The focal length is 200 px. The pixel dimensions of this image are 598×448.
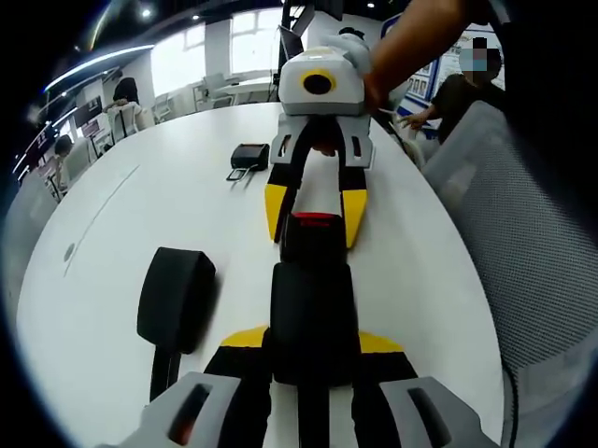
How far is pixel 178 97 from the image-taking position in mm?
2589

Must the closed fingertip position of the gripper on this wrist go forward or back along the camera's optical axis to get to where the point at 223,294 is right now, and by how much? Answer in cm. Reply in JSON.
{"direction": "forward", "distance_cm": 2.3}

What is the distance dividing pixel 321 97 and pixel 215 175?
17.8 centimetres

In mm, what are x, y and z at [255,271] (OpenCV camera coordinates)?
(-43, 25, 154)

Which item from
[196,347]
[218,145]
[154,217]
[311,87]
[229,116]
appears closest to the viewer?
[196,347]

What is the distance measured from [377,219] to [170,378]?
0.234 meters

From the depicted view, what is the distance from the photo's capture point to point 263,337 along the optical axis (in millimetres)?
95

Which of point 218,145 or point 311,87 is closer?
point 311,87

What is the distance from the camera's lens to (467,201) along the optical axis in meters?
0.206

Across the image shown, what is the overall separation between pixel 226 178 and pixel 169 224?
8.8 centimetres

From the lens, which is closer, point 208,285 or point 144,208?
point 208,285

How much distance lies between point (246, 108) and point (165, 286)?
2.074 ft

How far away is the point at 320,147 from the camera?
0.211 m

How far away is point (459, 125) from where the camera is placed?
20.7 cm

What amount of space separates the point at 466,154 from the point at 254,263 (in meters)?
0.320

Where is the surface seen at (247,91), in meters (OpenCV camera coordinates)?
(-0.588, -1.416, 1.414)

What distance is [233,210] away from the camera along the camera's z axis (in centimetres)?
19.8

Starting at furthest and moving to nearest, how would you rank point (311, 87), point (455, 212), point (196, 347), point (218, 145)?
point (218, 145)
point (455, 212)
point (311, 87)
point (196, 347)

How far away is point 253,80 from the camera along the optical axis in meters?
1.711

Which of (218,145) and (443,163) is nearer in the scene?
(443,163)

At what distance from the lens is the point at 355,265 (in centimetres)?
16.1

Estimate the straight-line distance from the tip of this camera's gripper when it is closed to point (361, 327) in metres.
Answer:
0.036

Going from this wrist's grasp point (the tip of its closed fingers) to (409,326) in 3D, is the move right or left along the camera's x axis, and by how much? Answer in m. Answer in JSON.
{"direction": "right", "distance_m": 0.073}

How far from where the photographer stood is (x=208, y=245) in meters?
0.168

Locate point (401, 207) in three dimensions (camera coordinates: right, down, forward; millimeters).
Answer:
(109, -39, 214)

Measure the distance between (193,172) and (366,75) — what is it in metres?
0.272

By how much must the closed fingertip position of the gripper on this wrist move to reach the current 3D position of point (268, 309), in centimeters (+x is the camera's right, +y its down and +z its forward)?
(-3.3, -0.9, 1.8)
